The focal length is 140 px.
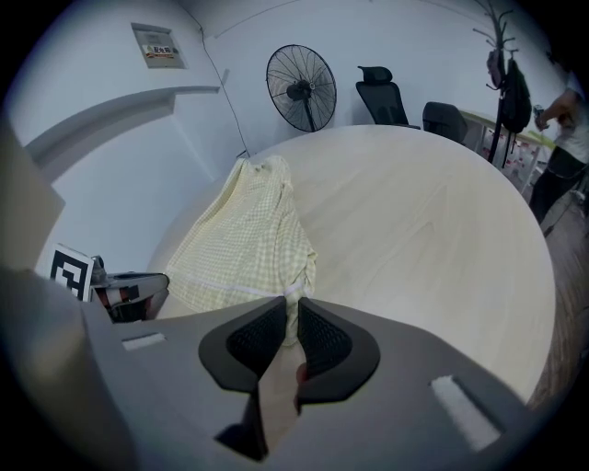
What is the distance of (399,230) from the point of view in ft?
0.432

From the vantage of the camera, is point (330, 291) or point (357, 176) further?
point (357, 176)

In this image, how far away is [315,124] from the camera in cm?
109.8

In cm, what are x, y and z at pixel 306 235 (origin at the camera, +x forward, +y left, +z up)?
(16.9, -1.2, -0.7)

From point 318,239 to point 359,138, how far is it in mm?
411

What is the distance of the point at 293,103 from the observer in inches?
37.26

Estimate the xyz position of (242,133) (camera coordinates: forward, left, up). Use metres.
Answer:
(1.308, 0.595, 1.068)

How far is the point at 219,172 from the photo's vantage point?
44.46 inches

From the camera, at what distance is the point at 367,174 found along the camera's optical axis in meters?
0.220

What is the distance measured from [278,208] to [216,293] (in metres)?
0.136

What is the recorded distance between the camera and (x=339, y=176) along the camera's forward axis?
0.241 metres

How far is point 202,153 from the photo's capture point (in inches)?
37.31

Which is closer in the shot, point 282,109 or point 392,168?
point 392,168

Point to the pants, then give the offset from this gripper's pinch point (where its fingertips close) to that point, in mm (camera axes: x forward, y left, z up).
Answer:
[248, 243], offset (66, 55, 36)

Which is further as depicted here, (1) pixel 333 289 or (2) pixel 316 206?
(2) pixel 316 206

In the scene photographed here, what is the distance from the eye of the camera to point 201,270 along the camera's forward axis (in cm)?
17.2

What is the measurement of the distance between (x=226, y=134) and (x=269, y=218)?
1.486m

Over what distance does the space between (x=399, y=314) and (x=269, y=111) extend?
1.791m
